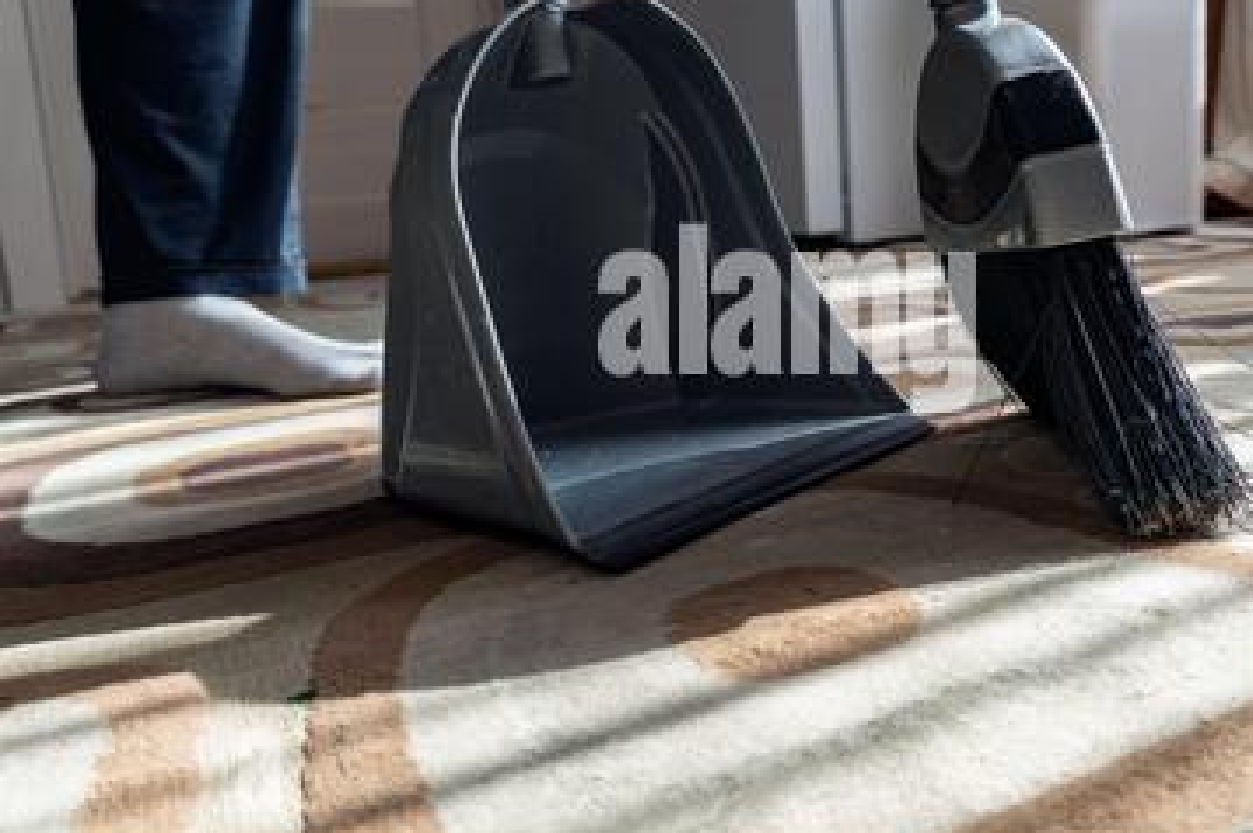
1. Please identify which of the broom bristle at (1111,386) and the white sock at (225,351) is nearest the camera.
the broom bristle
